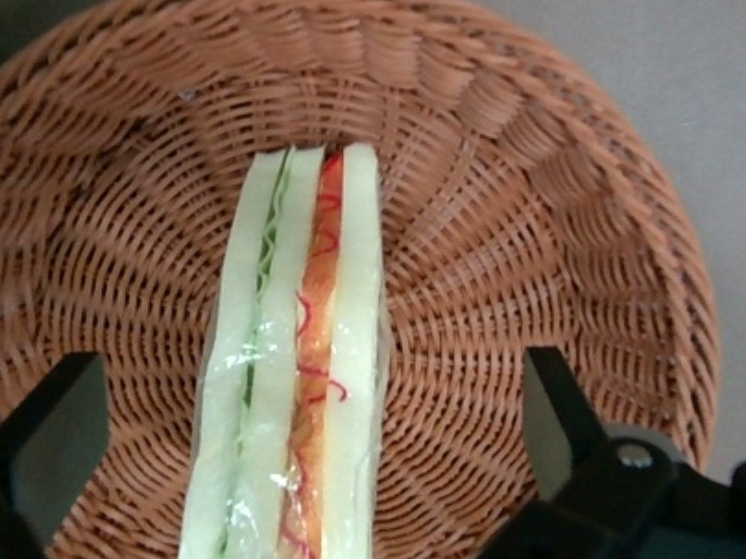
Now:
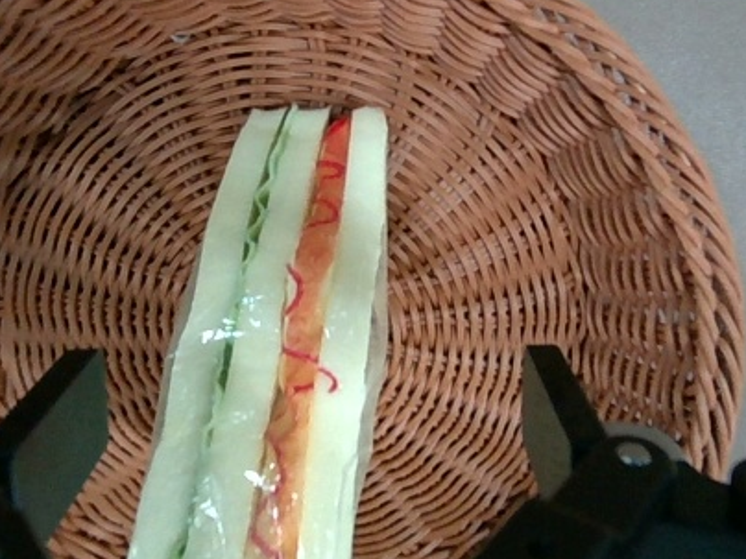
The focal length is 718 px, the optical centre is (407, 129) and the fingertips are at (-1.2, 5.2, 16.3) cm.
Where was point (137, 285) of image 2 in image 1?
[169, 318]
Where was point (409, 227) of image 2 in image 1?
[406, 246]
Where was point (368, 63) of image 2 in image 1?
[356, 101]
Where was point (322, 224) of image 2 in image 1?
[324, 252]
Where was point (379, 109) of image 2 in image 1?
[368, 144]
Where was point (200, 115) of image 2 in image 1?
[210, 162]
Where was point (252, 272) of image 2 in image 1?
[265, 301]
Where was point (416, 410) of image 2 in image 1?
[430, 411]
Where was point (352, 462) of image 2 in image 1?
[364, 460]
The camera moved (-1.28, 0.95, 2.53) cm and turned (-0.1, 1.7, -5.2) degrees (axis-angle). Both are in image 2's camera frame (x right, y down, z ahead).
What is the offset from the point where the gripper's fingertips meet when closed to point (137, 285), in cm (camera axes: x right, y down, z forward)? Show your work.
In image 1: (169, 318)
Lens distortion: small
Without the rotation = (169, 318) rotated by (0.1, -1.7, 5.2) degrees = (129, 295)
Disparity in y = 295 − 285 = 10 px
Pixels from centre = 295 − 129 = 166 px
Depth = (focal length × move down − pixels from centre × move ahead) / disparity = (718 × 0.95 − 166 × 2.53) / 10 = (682.1 − 419.98) / 10 = 262.12 / 10 = 26.2 cm
Right of the camera = (x − centre x) × depth / focal length = (137 − 407) × 26.2 / 718 = -9.9 cm
Down from the camera = (y − centre y) × depth / focal length = (285 − 129) × 26.2 / 718 = 5.7 cm
From the fingertips = (right, down, depth) − fingertips = (-9.9, 5.7, 26.2) − (-1.2, 5.2, 16.3) = (-8.7, 0.5, 9.9) cm
Is that point where the fingertips would close? no
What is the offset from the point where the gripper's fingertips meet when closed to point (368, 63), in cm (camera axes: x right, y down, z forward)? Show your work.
In image 1: (356, 101)
Lens distortion: small
Without the rotation = (356, 101) rotated by (0.1, -1.7, 5.2) degrees = (337, 94)
Disparity in x = 337 − 368 = -31 px
Pixels from centre = 337 − 407 = -70 px
Depth = (focal length × move right − pixels from centre × move ahead) / disparity = (718 × (-1.28) − (-70) × 2.53) / (-31) = (-919.04 − (-177.1)) / (-31) = -741.94 / (-31) = 23.9 cm
Right of the camera = (x − centre x) × depth / focal length = (368 − 407) × 23.9 / 718 = -1.3 cm
Down from the camera = (y − centre y) × depth / focal length = (63 − 129) × 23.9 / 718 = -2.2 cm
From the fingertips = (right, down, depth) − fingertips = (-1.3, -2.2, 23.9) − (-1.2, 5.2, 16.3) = (-0.1, -7.4, 7.6) cm
Is that point where the fingertips would close? no
